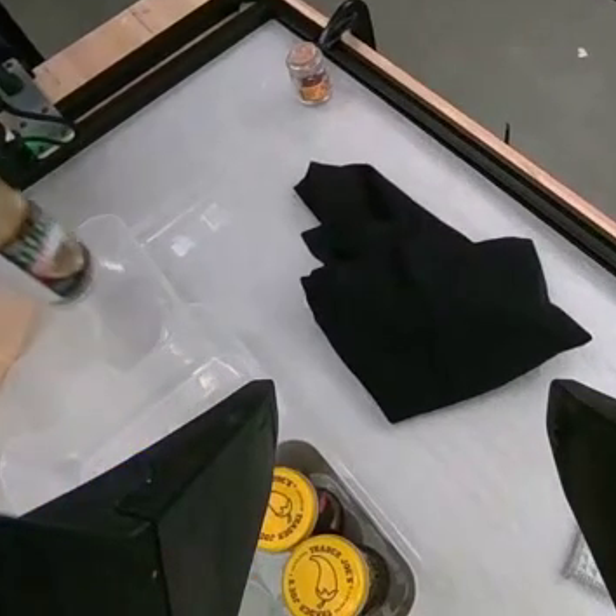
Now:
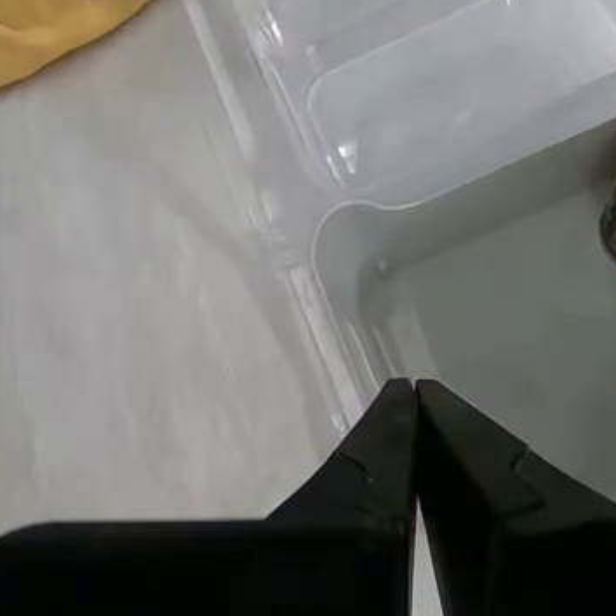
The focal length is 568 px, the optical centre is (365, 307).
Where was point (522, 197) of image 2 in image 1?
hidden
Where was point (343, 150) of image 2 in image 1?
hidden
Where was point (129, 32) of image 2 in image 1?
out of view
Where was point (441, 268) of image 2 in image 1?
hidden
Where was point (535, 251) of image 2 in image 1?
hidden
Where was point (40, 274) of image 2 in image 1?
out of view
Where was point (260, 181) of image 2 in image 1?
hidden
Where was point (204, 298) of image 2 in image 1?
out of view
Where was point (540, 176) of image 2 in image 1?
hidden
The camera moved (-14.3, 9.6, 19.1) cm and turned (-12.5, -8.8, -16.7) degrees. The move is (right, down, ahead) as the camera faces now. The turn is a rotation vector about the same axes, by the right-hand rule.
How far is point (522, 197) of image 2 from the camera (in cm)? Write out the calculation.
In image 1: hidden, so can't triangulate
Estimated depth ≈ 27.1 cm
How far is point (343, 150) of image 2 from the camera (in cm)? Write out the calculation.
In image 1: hidden, so can't triangulate
Estimated depth ≈ 32.2 cm
